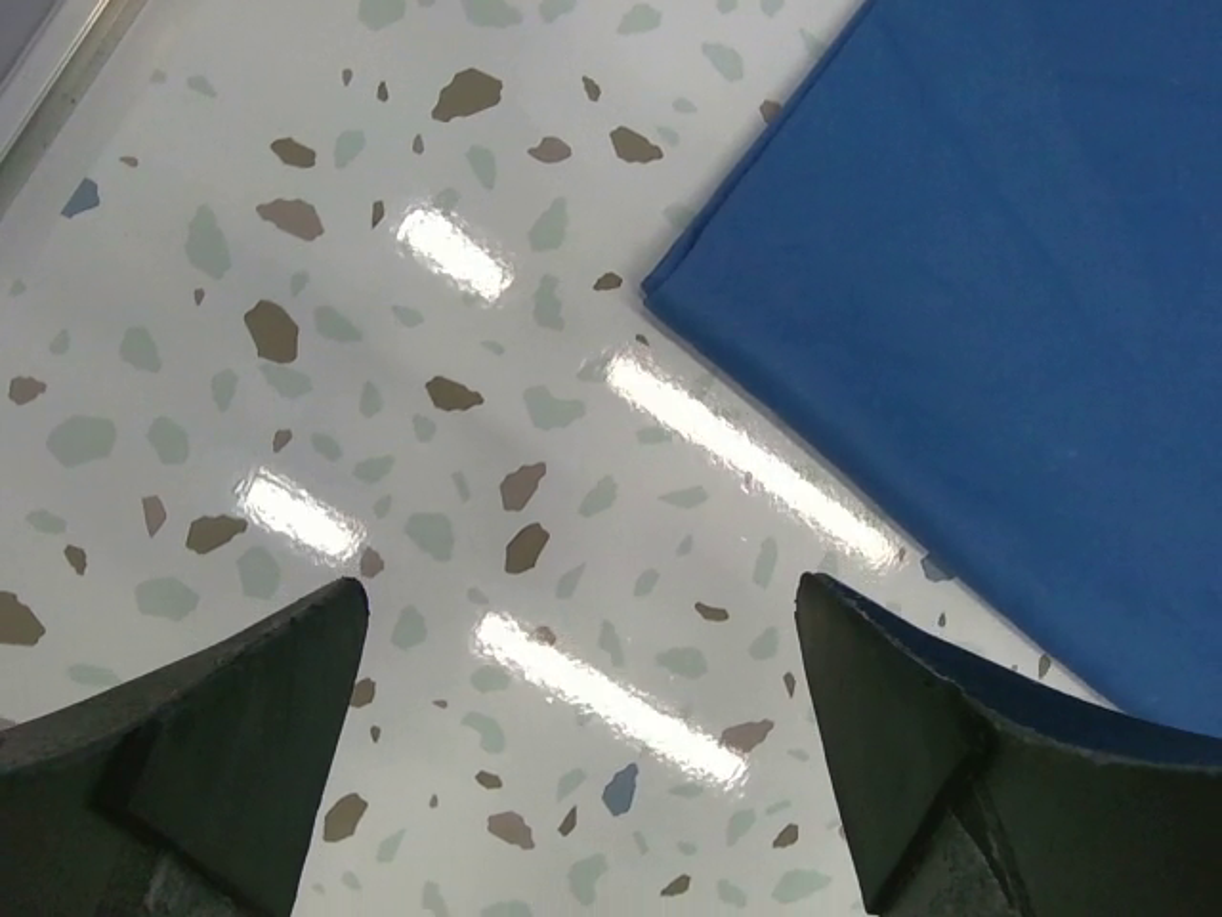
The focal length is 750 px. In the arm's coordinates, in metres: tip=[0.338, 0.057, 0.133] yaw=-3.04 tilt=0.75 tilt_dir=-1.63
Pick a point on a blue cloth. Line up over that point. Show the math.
Blue cloth: pixel (957, 266)
Going straight down, the gripper lands at: (545, 498)
Error right in the image ≈ 0.156 m
Error up in the image ≈ 0.087 m
Image right, in the arm's axes = (cos(yaw), sin(yaw)) = (cos(-3.04), sin(-3.04)) = (-0.995, -0.101)
Image up, in the arm's axes = (-sin(yaw), cos(yaw)) = (0.101, -0.995)
Move = error right * image right + error up * image up = 0.156 * (-0.995, -0.101) + 0.087 * (0.101, -0.995) = (-0.146, -0.102) m
Goal = tip + move = (0.338, 0.057) + (-0.146, -0.102) = (0.192, -0.045) m
Distance to move = sqrt((-0.146)^2 + (-0.102)^2) = 0.178 m
Lined up to begin with (within 0.02 m)? 0.178 >= 0.02, so no
